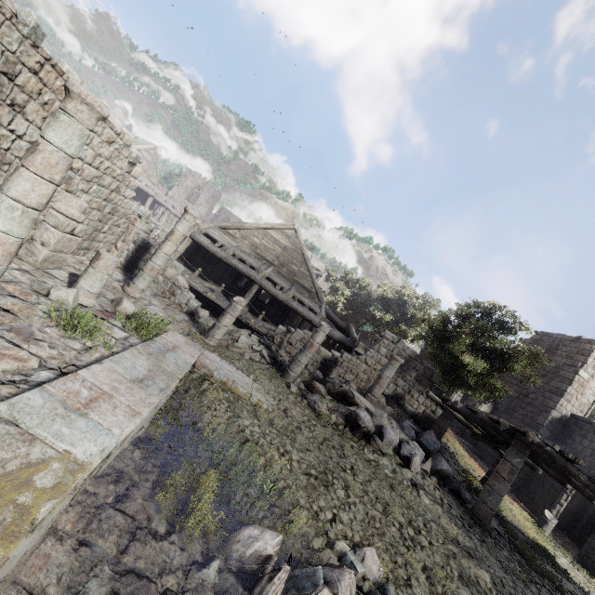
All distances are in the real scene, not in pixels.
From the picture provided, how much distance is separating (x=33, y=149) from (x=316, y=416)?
9718 millimetres

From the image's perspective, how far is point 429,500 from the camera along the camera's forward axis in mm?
8594

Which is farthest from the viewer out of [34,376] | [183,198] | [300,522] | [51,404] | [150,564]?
[183,198]

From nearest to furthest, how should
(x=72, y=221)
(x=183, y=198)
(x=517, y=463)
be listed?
(x=72, y=221) < (x=517, y=463) < (x=183, y=198)

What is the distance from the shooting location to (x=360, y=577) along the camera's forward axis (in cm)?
521

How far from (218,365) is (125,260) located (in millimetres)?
7977

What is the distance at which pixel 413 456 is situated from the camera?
31.5ft

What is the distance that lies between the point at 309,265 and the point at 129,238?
10.1 m

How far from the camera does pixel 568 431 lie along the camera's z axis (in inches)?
687

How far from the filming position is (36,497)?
2.75 m

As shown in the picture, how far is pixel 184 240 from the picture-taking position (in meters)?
16.3

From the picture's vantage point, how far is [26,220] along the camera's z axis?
4.63m

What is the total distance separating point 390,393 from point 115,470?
13.7m

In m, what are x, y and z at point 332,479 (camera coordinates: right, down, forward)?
(0.87, 4.51, 7.38)

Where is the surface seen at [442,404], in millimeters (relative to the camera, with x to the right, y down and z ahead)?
(6667, 4921, 13633)

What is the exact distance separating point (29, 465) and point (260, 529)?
3362 millimetres

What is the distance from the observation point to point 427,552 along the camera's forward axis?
6660 mm

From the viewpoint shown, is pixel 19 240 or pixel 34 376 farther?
pixel 19 240

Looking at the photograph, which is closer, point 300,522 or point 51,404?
point 51,404

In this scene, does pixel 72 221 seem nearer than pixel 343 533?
No

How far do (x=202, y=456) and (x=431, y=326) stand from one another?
15.5 m

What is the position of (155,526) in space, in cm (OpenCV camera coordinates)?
(-186, 300, 389)

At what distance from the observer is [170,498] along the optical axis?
4348 millimetres
